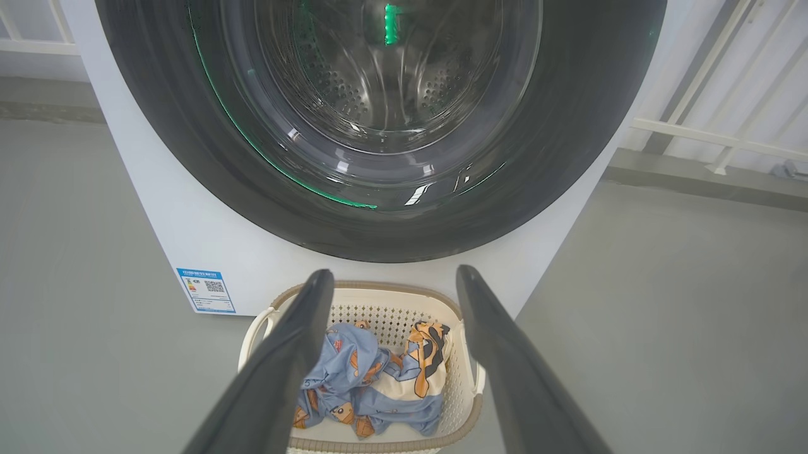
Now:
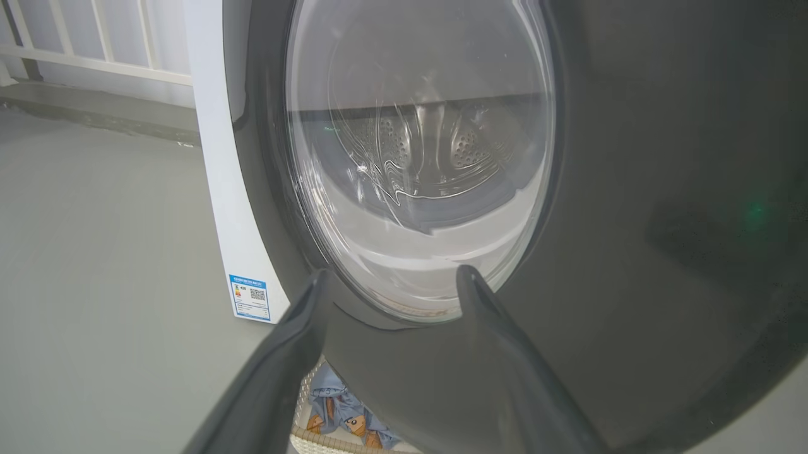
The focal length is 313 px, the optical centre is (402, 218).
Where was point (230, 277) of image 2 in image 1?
[178, 271]
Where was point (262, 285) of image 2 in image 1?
[218, 275]
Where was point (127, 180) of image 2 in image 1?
[57, 174]
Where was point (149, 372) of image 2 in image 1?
[103, 388]
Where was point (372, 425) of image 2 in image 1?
[361, 410]
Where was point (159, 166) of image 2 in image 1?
[92, 154]
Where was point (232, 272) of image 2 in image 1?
[179, 265]
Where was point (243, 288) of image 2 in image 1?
[196, 281]
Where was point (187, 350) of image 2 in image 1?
[145, 357]
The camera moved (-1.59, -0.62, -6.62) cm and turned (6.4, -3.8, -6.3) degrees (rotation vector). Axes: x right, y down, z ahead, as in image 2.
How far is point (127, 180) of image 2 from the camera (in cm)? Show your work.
Same point in image 1: (57, 174)
Lens distortion: too large to triangulate
Depth by eye ≈ 92.7 cm
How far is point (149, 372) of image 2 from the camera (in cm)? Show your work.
Same point in image 1: (103, 388)
Lens distortion: too large to triangulate
Depth by eye ≈ 49.4 cm
